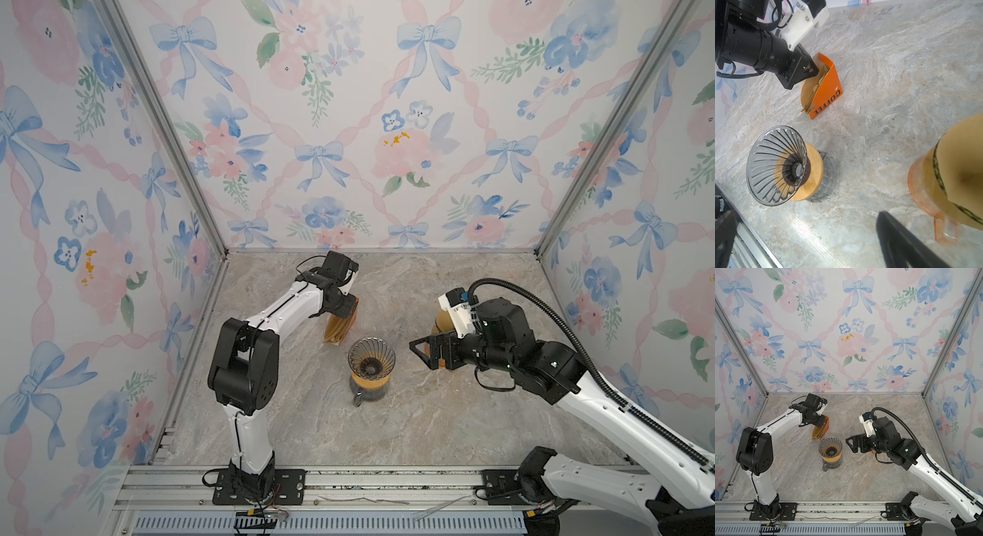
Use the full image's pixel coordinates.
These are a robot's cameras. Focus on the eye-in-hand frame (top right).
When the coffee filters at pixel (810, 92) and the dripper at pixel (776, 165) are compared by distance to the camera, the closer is the dripper.
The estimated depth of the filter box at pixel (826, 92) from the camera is 0.364 meters.
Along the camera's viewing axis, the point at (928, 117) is 0.360 meters out.
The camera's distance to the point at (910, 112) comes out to 0.371 meters.
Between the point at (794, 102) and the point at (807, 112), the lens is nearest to the point at (807, 112).
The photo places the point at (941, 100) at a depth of 0.368 meters.
